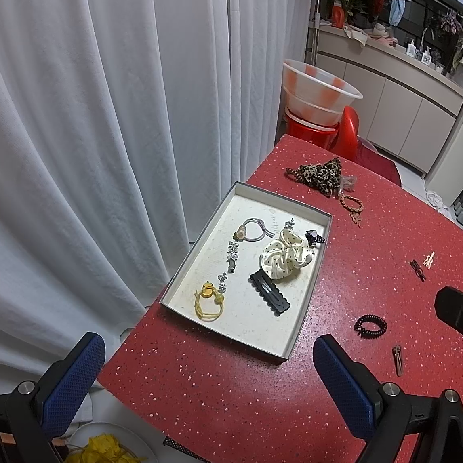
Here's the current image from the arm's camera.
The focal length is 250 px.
To get the leopard scrunchie located at (320, 174) out of the picture by the shortest sideways route, do I slide it left or right?
[A] left [B] right
B
To move the leopard scrunchie located at (320, 174) farther from the frame's centre, would a right or left pan of the camera help?
[A] left [B] right
A
Is the brown clip located at (397, 360) most distant from the left or right edge of the photo?
[A] right [B] left
B
